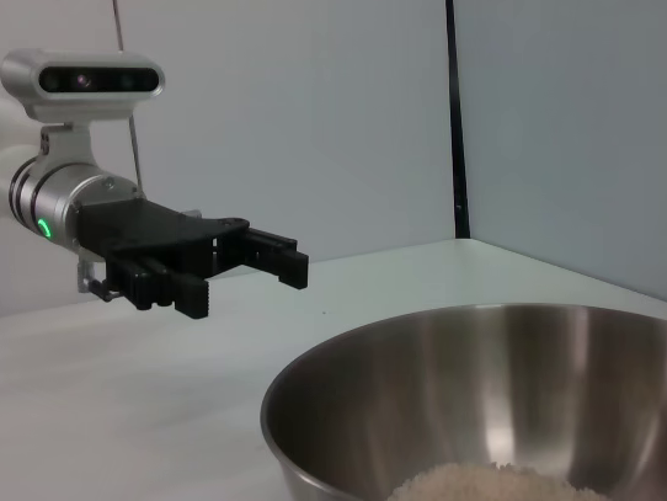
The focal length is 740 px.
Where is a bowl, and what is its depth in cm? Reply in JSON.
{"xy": [580, 367], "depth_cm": 39.9}
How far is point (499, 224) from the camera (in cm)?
94.9
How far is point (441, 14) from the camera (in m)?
0.957
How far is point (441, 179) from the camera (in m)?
0.992
